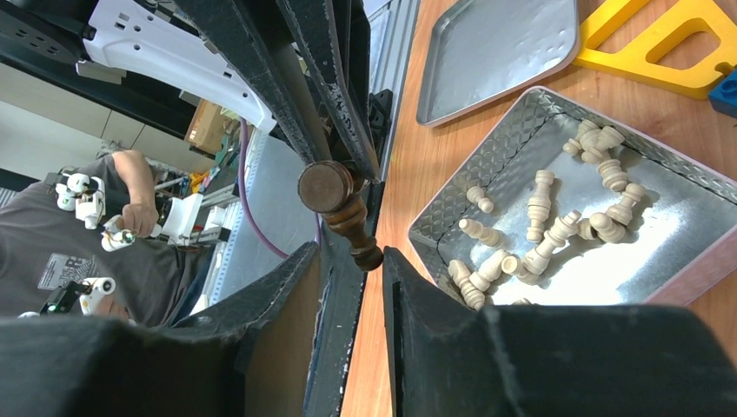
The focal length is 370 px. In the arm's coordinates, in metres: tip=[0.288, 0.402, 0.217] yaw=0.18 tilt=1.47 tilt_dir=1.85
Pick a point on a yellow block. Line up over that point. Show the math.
Yellow block: pixel (707, 21)
Where the gripper would land: (350, 251)
Gap right in the image ≈ 0.156 m
Gap up in the image ≈ 0.173 m
Image right, in the arm's axes = (cos(yaw), sin(yaw)) = (cos(0.18), sin(0.18)) = (0.984, 0.179)
Image up, in the arm's axes = (-sin(yaw), cos(yaw)) = (-0.179, 0.984)
Move = gap right · image right + gap up · image up = 0.156 · (0.984, 0.179) + 0.173 · (-0.179, 0.984) = (0.123, 0.198) m
Goal = tip + move = (0.288, 0.402) + (0.123, 0.198) = (0.411, 0.600) m
Distance to move = √(0.123² + 0.198²) = 0.233 m
Lined up before moving (within 0.02 m)? 0.233 ≥ 0.02, so no
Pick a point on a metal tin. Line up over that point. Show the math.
Metal tin: pixel (502, 41)
Where the gripper would land: (350, 251)
Gap right in the image ≈ 0.029 m
Gap up in the image ≈ 0.293 m
Image right, in the arm's axes = (cos(yaw), sin(yaw)) = (cos(0.18), sin(0.18)) = (0.984, 0.179)
Image up, in the arm's axes = (-sin(yaw), cos(yaw)) = (-0.179, 0.984)
Move = gap right · image right + gap up · image up = 0.029 · (0.984, 0.179) + 0.293 · (-0.179, 0.984) = (-0.024, 0.294) m
Goal = tip + move = (0.288, 0.402) + (-0.024, 0.294) = (0.264, 0.696) m
Distance to move = √((-0.024)² + 0.294²) = 0.295 m
Lined up before moving (within 0.02 m)? 0.295 ≥ 0.02, so no
